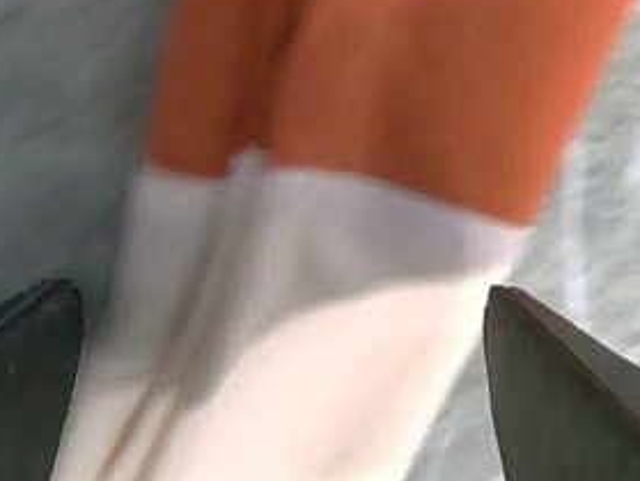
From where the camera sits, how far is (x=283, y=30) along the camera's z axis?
0.468ft

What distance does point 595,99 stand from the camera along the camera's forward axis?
0.186 m

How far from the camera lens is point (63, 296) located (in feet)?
0.467

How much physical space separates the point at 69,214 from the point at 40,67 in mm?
26

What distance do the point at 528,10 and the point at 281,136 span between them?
4.7cm

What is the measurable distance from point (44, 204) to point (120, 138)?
0.053 ft

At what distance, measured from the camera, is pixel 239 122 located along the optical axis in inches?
5.81

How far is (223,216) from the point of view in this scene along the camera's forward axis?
15.6 cm

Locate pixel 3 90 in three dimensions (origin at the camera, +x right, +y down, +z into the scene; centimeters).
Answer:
(-4.7, -2.2, 13.1)

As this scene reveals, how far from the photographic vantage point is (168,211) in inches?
6.00

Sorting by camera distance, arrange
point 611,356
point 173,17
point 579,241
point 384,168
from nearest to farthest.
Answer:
point 611,356 < point 173,17 < point 384,168 < point 579,241

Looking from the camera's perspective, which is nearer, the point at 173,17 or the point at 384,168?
the point at 173,17

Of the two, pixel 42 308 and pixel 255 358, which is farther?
pixel 255 358

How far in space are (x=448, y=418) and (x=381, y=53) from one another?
103mm

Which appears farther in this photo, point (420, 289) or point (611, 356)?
point (420, 289)

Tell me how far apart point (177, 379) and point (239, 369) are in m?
0.012

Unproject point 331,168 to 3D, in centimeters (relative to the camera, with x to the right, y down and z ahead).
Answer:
(0.2, -1.3, 15.4)

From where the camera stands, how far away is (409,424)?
0.191 m

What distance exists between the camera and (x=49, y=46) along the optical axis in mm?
131

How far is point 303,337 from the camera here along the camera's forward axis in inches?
6.69

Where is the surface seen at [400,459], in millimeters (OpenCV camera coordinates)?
(17, 47, 196)

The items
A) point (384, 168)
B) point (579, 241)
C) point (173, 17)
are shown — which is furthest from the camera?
point (579, 241)

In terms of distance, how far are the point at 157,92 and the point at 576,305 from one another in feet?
0.400
